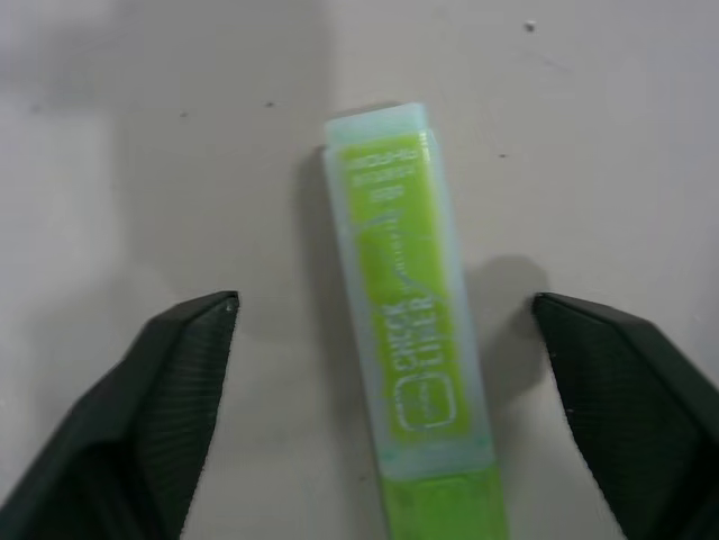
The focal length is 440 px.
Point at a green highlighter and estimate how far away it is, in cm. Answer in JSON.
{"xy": [385, 177], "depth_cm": 9.0}
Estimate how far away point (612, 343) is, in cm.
7.3
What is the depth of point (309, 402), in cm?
10.6
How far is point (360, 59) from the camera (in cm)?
10.8
